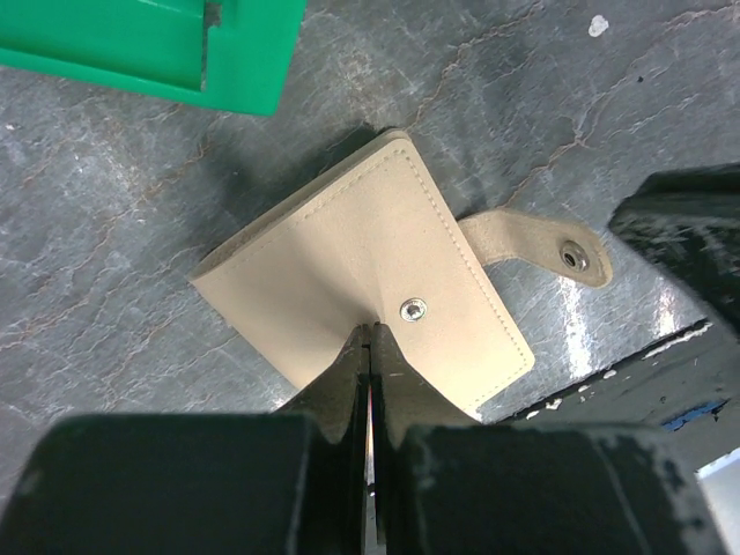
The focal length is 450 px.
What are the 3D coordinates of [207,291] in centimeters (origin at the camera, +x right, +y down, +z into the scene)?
(-4.8, 0.4, 12.9)

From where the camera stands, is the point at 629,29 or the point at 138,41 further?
the point at 629,29

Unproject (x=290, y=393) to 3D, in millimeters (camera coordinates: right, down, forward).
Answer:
(-33, 44, 173)

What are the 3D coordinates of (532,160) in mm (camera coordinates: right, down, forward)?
(55, -42, 160)

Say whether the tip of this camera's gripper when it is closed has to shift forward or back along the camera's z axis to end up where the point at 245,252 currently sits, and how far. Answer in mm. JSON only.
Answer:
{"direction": "back", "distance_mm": 24}

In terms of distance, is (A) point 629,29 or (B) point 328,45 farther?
(A) point 629,29

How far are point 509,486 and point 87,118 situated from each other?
0.13m

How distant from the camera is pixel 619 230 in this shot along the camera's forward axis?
12.8 cm

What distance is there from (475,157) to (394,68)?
0.132 feet

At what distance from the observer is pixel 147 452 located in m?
0.03

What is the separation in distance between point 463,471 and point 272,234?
0.10 meters

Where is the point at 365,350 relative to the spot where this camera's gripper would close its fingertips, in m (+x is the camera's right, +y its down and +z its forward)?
(-0.001, 0.000, -0.028)

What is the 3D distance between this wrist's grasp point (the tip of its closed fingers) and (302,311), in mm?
25

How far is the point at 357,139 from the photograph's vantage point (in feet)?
0.46

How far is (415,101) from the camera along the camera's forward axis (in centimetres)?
14.0

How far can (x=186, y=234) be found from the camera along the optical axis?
137mm

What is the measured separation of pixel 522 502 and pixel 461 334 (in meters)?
0.13

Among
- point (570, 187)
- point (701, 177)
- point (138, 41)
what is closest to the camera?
point (138, 41)

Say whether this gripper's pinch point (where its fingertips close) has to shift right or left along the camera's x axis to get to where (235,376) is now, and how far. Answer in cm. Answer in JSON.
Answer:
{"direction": "left", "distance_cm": 4.9}

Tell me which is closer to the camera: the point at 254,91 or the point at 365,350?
the point at 254,91

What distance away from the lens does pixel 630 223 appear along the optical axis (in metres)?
0.12

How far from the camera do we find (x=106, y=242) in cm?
13.1

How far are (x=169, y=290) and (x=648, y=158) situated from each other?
0.592ft

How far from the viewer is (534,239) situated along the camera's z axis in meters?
0.14

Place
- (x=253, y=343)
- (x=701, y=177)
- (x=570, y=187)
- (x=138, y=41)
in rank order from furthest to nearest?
(x=570, y=187)
(x=253, y=343)
(x=701, y=177)
(x=138, y=41)

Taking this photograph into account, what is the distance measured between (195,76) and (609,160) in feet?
0.48

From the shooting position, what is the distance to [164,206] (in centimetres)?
13.2
